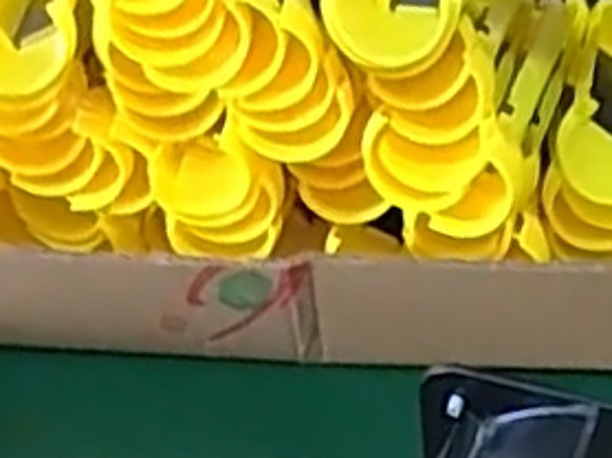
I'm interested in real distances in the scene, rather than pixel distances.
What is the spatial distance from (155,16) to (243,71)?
0.04 m

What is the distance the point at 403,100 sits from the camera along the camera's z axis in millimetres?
571

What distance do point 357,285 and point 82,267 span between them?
0.13 m

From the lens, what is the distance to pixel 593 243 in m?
0.61

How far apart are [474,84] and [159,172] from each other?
0.16m

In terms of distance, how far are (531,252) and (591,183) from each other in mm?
42

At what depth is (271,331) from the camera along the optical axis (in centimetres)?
63.0

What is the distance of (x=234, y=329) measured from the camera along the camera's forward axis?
0.63 m

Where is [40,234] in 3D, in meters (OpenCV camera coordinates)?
(-0.138, 0.003, 0.688)

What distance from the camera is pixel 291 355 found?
642mm

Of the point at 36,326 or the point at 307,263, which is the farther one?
the point at 36,326

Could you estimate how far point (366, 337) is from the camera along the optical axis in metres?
0.62

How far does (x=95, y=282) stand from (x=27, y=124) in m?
0.08

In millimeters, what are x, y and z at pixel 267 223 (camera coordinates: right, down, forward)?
(-18, -3, 611)

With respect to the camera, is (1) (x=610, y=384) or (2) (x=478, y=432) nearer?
(2) (x=478, y=432)

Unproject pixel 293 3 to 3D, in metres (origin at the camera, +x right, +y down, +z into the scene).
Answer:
(-0.005, -0.098, 0.560)

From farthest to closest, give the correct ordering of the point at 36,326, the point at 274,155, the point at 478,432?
the point at 36,326
the point at 274,155
the point at 478,432

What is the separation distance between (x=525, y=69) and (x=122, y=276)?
215 millimetres

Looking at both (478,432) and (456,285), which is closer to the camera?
(478,432)

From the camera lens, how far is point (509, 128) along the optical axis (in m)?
0.56

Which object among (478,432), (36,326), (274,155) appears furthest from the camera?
(36,326)

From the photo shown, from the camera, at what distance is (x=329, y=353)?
0.64 meters

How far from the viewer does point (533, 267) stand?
1.917 feet
